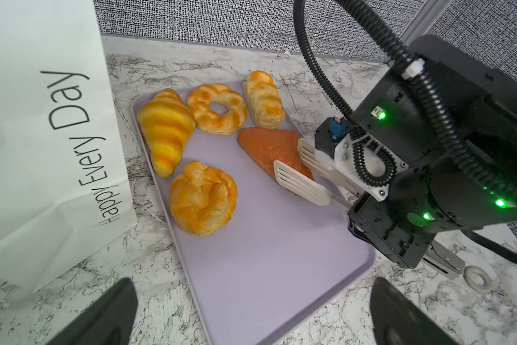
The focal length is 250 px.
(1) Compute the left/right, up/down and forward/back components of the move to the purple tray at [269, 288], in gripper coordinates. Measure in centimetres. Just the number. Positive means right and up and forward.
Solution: 2.5, -19.6, 14.4
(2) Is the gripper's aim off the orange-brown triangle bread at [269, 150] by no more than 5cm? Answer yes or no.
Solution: No
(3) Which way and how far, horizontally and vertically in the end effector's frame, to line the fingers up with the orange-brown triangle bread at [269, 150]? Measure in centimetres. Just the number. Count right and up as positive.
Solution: 3.4, -8.8
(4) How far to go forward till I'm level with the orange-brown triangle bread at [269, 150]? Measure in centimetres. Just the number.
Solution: 29.0
